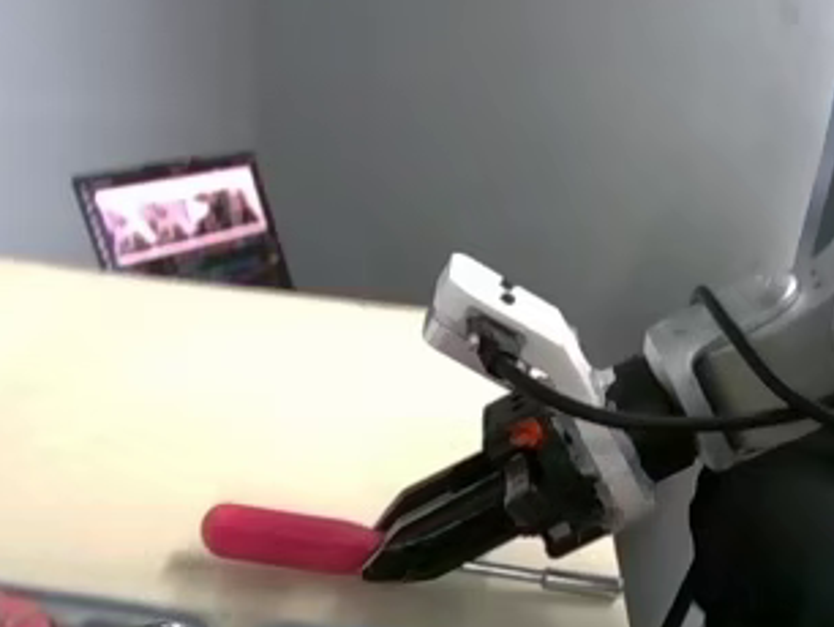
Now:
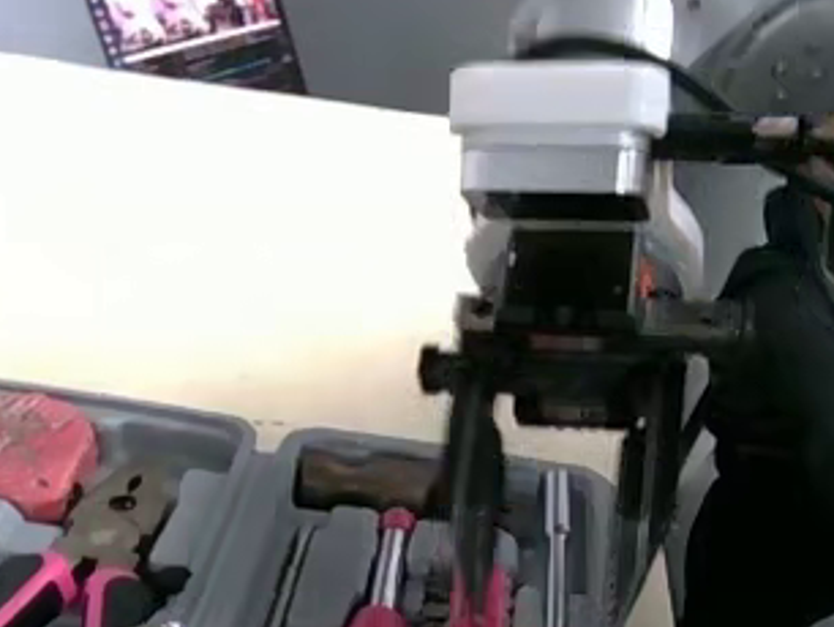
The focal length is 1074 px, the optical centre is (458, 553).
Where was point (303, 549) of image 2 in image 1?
out of view
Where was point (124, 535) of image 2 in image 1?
out of view
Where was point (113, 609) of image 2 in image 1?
out of view
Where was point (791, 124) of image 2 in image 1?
moved
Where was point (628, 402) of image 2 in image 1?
moved
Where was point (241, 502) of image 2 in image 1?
out of view
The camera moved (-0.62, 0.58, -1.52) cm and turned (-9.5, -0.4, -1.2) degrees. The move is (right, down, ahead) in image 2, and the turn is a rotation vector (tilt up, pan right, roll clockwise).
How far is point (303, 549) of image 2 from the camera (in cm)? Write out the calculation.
Match in image 1: out of view, so can't triangulate
Estimated depth ≈ 33.5 cm
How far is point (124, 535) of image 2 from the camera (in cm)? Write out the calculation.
Match in image 1: out of view, so can't triangulate
Estimated depth ≈ 32.5 cm
